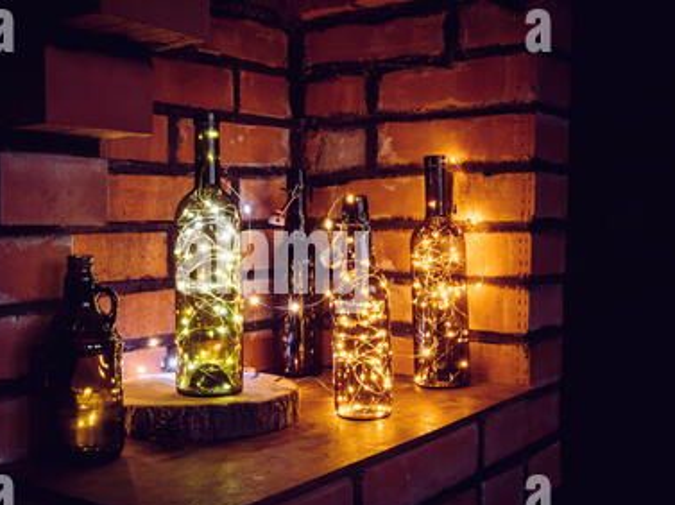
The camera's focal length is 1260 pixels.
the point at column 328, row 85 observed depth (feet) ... 5.4
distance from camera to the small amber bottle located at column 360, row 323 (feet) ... 4.5
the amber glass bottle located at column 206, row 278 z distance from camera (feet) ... 4.4
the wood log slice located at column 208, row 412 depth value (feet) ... 4.1
